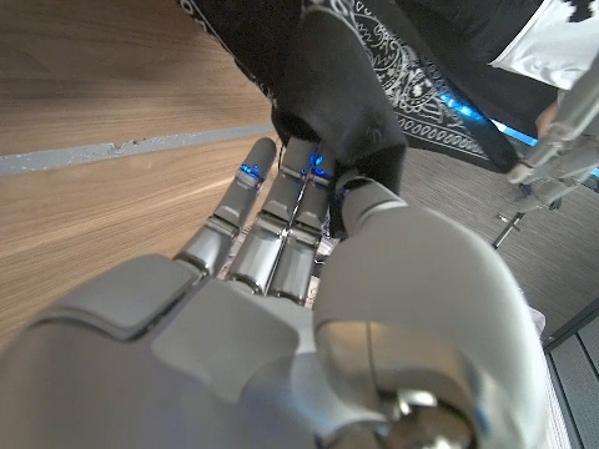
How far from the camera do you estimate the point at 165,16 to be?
325 millimetres

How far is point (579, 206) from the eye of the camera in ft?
4.99

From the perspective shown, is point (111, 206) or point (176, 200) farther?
point (176, 200)

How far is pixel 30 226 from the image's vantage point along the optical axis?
30.4 cm

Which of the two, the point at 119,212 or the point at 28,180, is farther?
the point at 119,212

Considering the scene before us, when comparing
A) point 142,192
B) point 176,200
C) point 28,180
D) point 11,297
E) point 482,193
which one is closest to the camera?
point 28,180

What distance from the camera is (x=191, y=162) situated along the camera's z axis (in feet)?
1.54

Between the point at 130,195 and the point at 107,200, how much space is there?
31mm

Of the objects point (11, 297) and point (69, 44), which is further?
point (11, 297)

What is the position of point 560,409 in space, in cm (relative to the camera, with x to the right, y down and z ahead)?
(141.8, 93.0, 149.1)

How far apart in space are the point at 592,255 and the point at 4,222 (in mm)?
2317

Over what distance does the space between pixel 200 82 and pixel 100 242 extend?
0.26 metres

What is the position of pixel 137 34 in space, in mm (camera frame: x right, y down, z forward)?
(-177, -193, 308)

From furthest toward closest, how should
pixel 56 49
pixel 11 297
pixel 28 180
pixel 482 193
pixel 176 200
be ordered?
pixel 482 193 → pixel 176 200 → pixel 11 297 → pixel 28 180 → pixel 56 49

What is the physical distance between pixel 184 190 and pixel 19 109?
24.5 cm

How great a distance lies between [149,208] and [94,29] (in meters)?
0.23

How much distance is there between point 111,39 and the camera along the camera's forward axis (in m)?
0.29

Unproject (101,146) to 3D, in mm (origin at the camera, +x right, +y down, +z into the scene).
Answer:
(-236, -86, 331)

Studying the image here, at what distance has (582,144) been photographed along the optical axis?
0.932 ft

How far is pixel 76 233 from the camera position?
35.5 cm

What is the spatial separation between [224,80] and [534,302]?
2181 millimetres

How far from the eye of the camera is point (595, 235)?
152.3cm

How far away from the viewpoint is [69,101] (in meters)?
0.28
